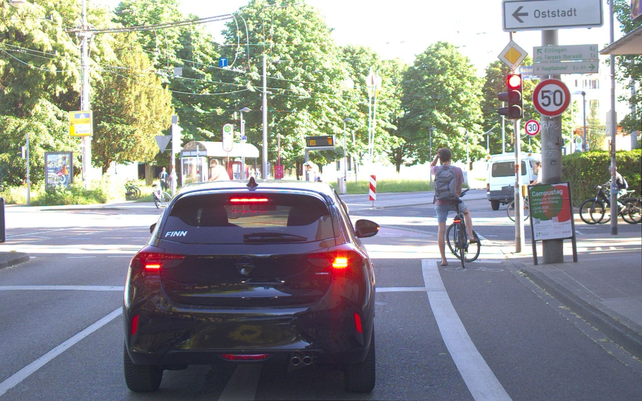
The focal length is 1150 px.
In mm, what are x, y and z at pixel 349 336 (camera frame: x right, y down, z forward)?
(192, 883, 7259)

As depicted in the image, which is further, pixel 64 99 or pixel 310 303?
pixel 64 99

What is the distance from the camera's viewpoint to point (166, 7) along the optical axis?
7551 cm

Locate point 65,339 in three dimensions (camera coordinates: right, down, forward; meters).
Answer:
(-2.30, 1.28, 10.39)

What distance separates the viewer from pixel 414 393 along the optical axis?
7.94 meters

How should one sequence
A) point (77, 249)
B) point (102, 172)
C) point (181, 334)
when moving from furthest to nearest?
point (102, 172) → point (77, 249) → point (181, 334)

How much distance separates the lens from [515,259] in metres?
20.0

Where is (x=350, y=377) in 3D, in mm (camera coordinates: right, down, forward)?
(212, 1189, 7587)

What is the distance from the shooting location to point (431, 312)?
483 inches

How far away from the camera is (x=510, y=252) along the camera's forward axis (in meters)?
21.6

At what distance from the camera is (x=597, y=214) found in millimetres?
31497

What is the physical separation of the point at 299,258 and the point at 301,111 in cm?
7009

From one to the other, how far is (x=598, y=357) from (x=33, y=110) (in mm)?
55922

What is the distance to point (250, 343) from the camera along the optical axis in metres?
7.24

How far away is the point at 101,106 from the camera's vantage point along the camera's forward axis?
55.9m

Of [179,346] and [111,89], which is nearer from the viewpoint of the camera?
[179,346]

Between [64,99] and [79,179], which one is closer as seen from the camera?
[79,179]

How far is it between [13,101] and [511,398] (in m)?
56.5

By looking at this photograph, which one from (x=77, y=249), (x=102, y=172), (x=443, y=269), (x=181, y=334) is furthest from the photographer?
(x=102, y=172)

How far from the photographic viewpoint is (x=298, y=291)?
726 centimetres

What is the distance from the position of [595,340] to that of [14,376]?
5.09m

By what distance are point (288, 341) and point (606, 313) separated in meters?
5.09

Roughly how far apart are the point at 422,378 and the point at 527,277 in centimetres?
841
